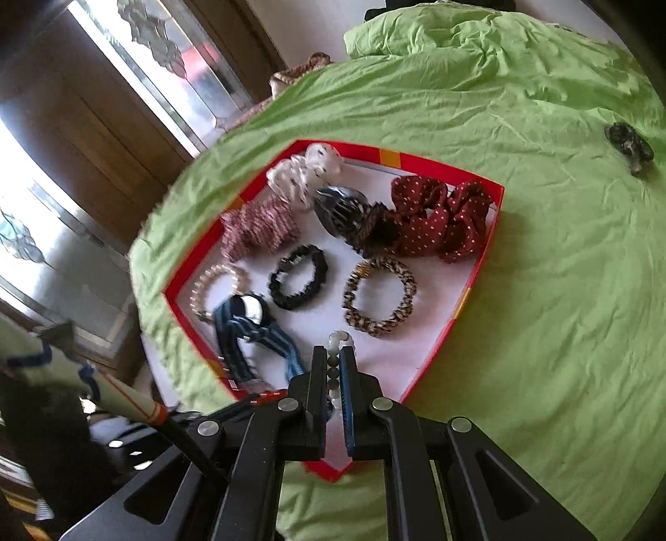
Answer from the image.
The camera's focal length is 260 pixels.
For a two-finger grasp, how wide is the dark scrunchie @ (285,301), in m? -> Around 0.056m across.
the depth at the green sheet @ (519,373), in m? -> Roughly 0.132m from the viewpoint.
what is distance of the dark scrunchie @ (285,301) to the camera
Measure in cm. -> I'd estimate 20.7cm.
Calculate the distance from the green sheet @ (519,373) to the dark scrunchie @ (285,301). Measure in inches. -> I get 7.4in.
